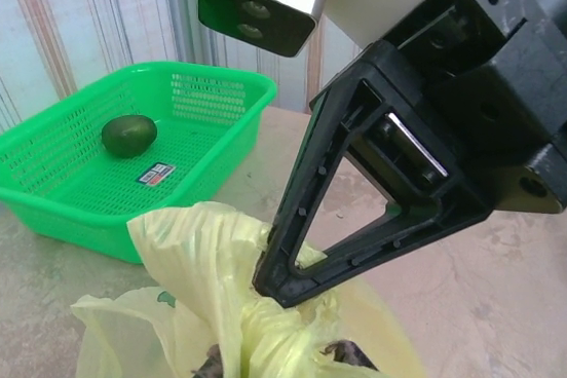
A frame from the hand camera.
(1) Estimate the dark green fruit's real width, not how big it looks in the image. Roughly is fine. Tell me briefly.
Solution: Approximately 8 cm.
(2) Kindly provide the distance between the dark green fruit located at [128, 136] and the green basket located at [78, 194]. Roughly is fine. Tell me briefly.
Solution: Approximately 11 cm.
